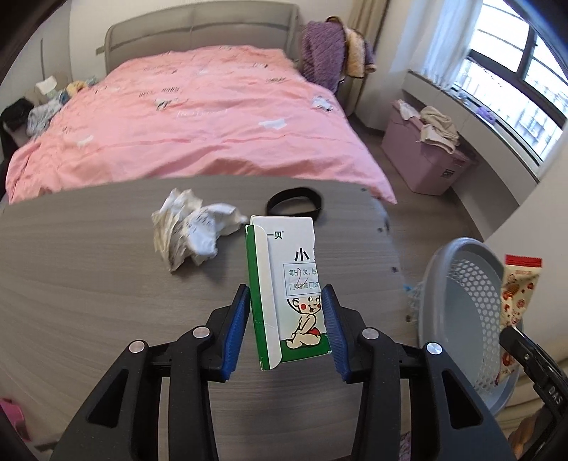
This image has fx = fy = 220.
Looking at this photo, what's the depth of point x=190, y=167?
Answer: 40.3 centimeters
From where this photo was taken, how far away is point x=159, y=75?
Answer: 85.6 centimeters
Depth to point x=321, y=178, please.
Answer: 44.7 centimeters
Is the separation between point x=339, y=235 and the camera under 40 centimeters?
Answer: Yes
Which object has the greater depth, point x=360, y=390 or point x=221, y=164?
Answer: Point x=221, y=164
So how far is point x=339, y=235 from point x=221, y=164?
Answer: 29.2 centimeters
